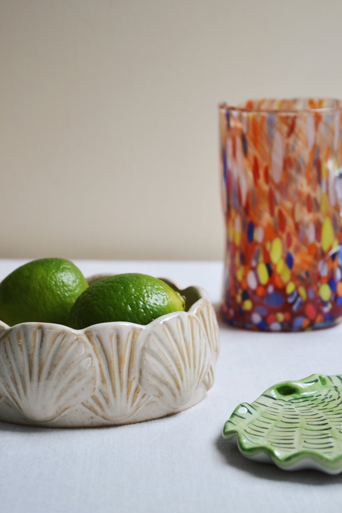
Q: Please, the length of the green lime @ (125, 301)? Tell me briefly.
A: Around 5.8 cm, longest side.
